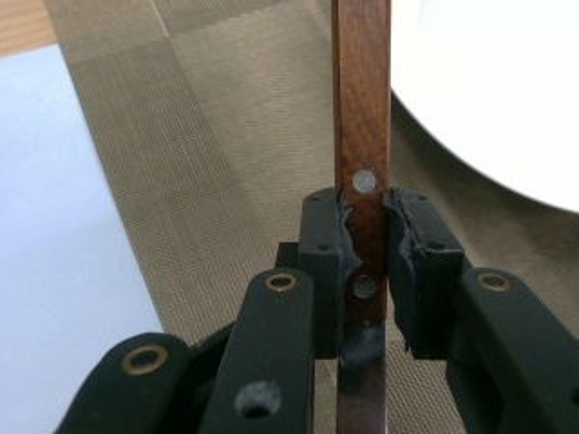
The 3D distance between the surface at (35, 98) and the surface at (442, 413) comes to 250 millimeters.
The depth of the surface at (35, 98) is 215 millimeters.
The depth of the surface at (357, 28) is 91 millimeters.
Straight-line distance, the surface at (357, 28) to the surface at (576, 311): 173 millimeters.
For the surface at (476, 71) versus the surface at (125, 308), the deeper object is the surface at (476, 71).
